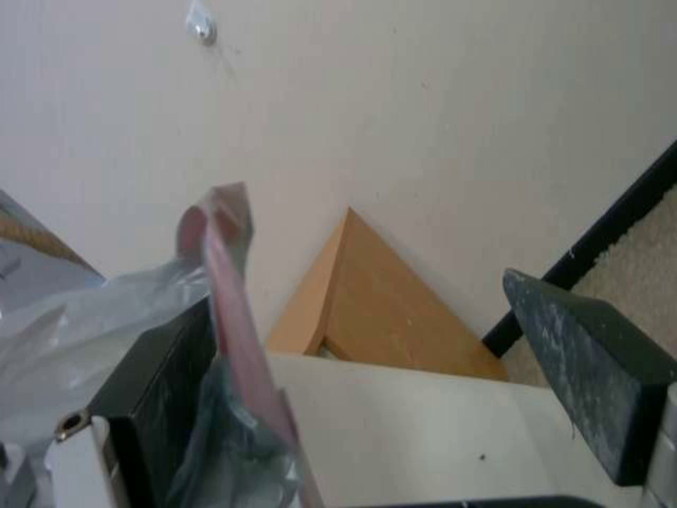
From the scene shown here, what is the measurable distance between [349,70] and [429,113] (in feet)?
0.52

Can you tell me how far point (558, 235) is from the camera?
2.244 ft

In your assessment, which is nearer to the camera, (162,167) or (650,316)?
(650,316)

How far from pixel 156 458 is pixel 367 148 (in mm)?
643

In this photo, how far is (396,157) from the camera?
673mm

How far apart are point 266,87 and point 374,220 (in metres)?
0.29

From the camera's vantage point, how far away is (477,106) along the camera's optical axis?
0.62 m

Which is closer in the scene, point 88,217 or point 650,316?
point 650,316

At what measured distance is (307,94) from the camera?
0.66 metres

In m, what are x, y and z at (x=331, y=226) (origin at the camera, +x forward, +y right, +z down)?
(0.741, -0.018, -0.044)

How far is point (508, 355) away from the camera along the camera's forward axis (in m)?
0.77

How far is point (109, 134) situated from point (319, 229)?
0.48 meters

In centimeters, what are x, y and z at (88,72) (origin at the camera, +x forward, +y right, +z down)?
(70.1, -51.4, -27.9)

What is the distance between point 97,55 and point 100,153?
0.519 feet

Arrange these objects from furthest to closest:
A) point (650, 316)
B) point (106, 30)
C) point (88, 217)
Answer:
point (88, 217) → point (106, 30) → point (650, 316)

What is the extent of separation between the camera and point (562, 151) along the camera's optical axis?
2.062 ft

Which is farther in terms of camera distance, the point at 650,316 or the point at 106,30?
the point at 106,30

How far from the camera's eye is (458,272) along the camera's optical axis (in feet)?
2.42

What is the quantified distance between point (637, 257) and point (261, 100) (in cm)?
72.9

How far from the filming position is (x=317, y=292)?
530 millimetres

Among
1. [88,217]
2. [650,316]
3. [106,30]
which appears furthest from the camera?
[88,217]

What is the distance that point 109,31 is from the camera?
666 millimetres

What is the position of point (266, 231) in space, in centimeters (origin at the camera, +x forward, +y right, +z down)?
(76.7, -16.2, -3.9)
